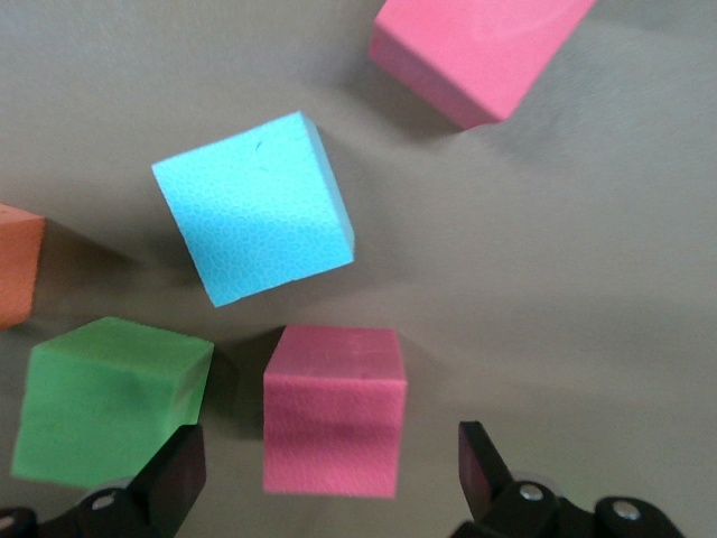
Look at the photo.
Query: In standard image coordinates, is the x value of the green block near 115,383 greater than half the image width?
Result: No
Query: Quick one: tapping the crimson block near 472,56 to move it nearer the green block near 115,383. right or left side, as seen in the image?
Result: Right
